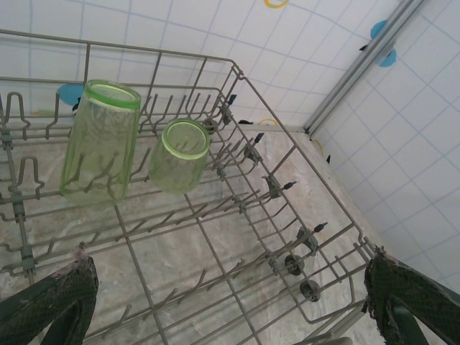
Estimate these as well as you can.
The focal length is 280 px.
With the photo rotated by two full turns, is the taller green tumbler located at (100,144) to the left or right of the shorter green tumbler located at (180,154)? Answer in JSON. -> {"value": "left"}
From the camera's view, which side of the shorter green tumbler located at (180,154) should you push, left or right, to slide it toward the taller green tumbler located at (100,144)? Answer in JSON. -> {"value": "right"}
